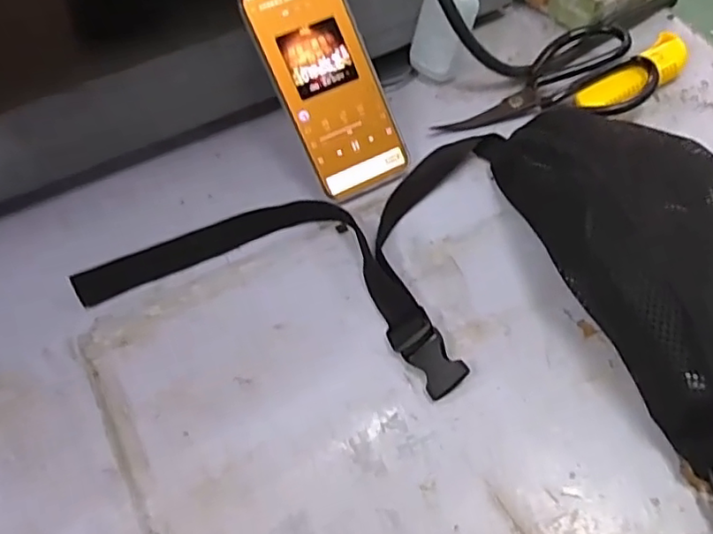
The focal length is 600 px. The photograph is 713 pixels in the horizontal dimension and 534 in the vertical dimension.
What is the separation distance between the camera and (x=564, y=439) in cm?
36.0

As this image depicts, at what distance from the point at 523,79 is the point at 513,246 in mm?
170

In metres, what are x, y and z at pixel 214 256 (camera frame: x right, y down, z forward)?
(-0.104, -0.007, 0.458)

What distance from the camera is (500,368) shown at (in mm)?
388

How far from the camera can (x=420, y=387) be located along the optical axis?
38.6 centimetres

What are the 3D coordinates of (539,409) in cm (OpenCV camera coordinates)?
(11.6, 9.1, 37.1)

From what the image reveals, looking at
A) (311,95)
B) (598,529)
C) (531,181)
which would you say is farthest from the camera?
(311,95)

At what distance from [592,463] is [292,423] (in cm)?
18.7

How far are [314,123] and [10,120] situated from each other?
0.650ft

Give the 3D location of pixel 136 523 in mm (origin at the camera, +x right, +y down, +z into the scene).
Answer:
(-126, 149, 360)

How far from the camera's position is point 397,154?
474 millimetres

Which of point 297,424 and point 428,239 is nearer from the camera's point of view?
point 297,424

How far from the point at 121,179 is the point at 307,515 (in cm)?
32.9

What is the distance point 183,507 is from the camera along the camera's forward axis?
14.28 inches

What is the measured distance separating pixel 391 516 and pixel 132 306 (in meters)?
0.230

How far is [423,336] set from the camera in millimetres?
390

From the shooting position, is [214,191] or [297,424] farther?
[214,191]

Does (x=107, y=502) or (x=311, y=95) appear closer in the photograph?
(x=107, y=502)

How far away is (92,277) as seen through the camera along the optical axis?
0.442 m

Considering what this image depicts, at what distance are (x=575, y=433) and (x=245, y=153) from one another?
342mm

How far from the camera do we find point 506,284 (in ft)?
1.386

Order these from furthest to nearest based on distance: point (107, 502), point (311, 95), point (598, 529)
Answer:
point (311, 95)
point (107, 502)
point (598, 529)

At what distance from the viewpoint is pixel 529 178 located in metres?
0.415
